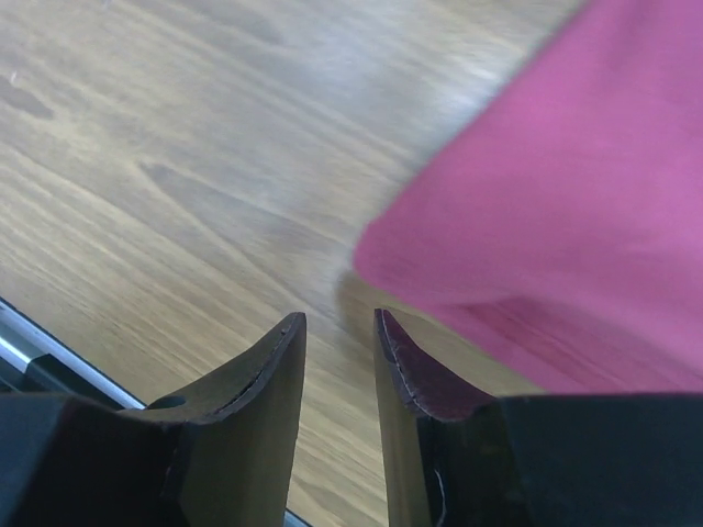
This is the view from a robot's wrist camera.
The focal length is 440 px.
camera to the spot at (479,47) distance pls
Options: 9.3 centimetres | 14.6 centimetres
14.6 centimetres
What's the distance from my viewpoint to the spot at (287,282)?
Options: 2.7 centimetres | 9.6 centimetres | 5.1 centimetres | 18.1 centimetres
18.1 centimetres
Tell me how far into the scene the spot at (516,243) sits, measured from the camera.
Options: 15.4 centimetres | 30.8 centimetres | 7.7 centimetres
15.4 centimetres
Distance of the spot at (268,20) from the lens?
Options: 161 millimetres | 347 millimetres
161 millimetres
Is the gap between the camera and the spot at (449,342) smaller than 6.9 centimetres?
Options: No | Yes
No
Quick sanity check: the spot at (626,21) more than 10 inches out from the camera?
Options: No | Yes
No
